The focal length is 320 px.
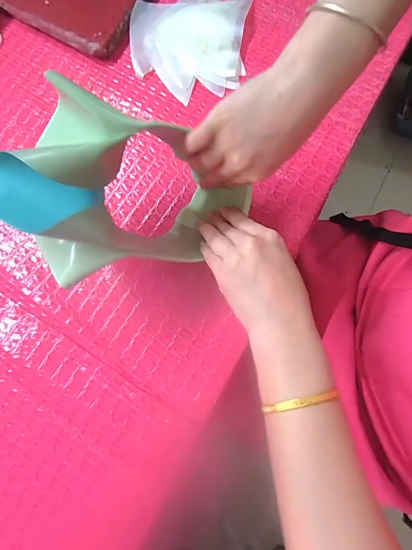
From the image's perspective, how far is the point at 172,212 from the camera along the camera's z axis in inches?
13.55

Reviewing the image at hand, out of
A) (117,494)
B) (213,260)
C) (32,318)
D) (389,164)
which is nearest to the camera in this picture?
(213,260)

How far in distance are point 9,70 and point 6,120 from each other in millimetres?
77

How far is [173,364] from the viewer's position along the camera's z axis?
12.76 inches

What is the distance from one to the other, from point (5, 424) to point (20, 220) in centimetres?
21.9

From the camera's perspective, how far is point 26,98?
38.8cm

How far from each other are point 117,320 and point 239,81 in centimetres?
30.6

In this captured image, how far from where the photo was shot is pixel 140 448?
0.314 m

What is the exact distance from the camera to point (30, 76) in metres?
0.394

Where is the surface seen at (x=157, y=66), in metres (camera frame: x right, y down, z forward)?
(-0.061, -0.258, 0.371)

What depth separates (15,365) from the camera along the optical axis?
0.337m

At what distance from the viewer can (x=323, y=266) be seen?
1.456 feet

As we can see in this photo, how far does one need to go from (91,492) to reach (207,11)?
53.9 centimetres

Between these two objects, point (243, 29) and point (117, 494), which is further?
point (243, 29)

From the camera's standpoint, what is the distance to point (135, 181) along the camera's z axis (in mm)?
355

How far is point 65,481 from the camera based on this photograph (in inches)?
12.68

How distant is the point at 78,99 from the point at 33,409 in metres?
0.286

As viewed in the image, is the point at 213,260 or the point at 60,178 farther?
the point at 213,260

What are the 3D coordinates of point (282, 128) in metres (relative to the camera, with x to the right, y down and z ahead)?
(0.054, -0.102, 0.210)

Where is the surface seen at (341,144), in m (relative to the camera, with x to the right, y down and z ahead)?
(0.150, -0.145, 0.333)

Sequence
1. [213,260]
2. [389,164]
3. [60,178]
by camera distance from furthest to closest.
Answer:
1. [389,164]
2. [213,260]
3. [60,178]

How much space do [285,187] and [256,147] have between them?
0.409 feet

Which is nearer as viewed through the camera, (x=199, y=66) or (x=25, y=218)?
(x=25, y=218)
